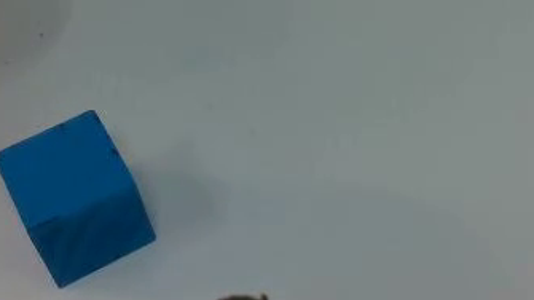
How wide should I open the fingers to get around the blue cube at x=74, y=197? 4.8 centimetres
